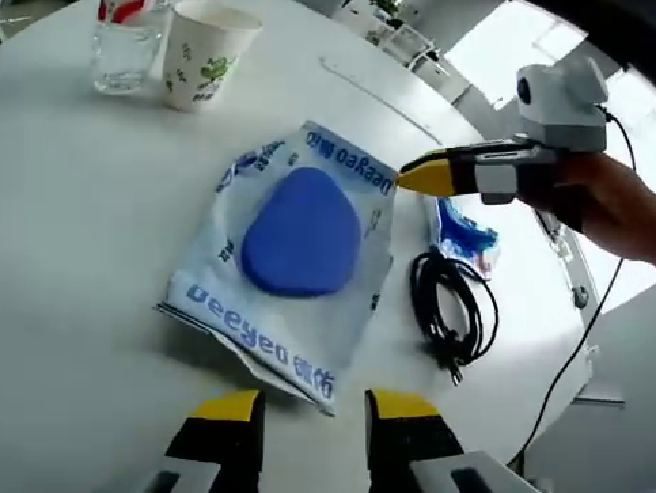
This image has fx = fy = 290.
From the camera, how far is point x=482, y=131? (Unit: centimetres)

~138 cm

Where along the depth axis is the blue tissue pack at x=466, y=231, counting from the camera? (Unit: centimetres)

~31 cm

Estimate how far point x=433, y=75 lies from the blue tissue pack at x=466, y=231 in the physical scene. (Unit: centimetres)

~340 cm

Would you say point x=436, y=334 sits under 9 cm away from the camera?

no

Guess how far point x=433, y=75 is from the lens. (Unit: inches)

~111 in

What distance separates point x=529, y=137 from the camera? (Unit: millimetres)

~184 mm

